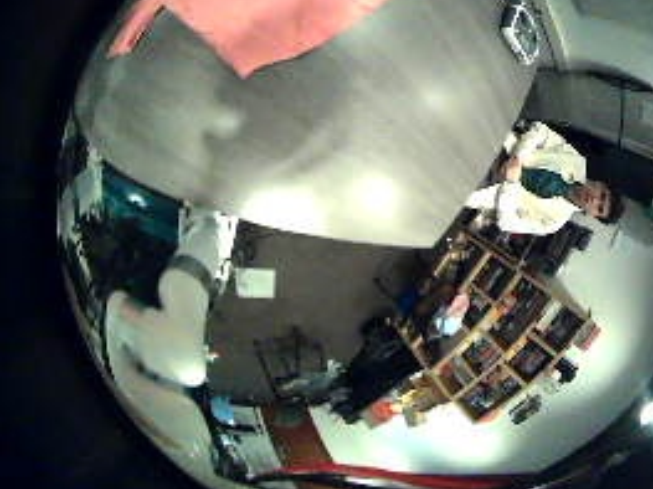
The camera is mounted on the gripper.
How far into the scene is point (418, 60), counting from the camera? Approximately 8.3 inches.
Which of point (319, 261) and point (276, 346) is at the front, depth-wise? Point (319, 261) is closest.
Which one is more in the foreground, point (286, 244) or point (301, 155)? Closer: point (301, 155)
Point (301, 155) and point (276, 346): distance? I'd say 83.5 inches.
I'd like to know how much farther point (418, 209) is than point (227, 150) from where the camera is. By about 5.6 inches.
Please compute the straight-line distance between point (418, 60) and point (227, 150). It comes to 15.1 inches.
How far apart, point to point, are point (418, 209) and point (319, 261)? Roughly 43.7 inches.
